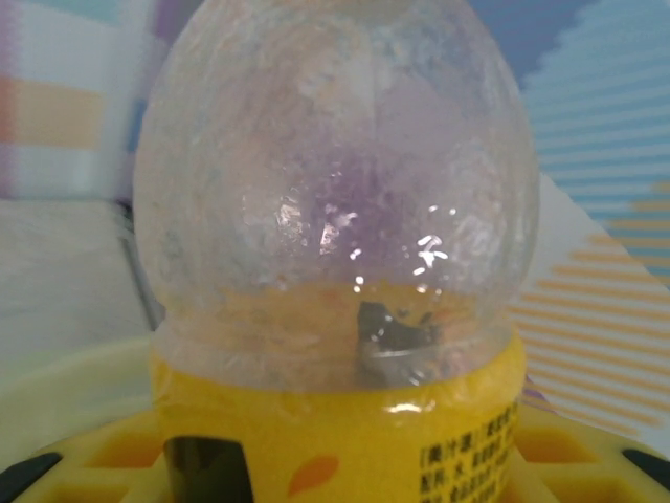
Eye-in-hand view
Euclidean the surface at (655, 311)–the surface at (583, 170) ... 3.1 inches
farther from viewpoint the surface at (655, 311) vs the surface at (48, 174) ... the surface at (48, 174)
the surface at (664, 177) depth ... 7.7 inches
